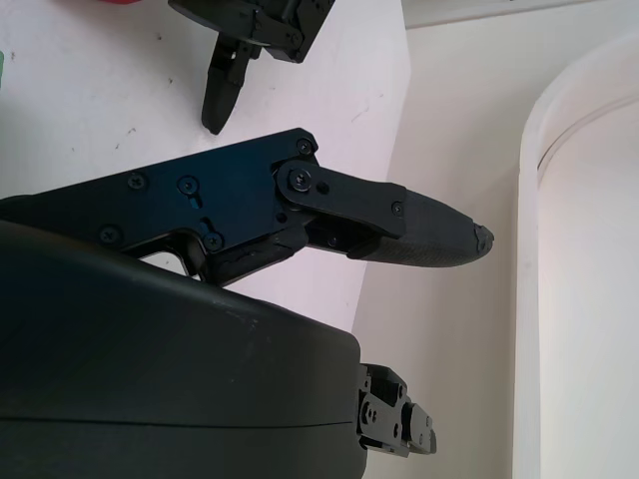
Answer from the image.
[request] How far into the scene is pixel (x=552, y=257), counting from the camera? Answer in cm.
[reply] 56.3 cm
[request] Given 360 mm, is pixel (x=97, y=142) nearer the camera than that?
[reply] yes
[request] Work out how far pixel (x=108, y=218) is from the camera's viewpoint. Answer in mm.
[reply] 72 mm
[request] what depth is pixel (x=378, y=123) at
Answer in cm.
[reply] 65.3 cm
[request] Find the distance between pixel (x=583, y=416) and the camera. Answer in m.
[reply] 0.480 m
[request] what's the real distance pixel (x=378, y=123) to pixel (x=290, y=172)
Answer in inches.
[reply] 23.7 in
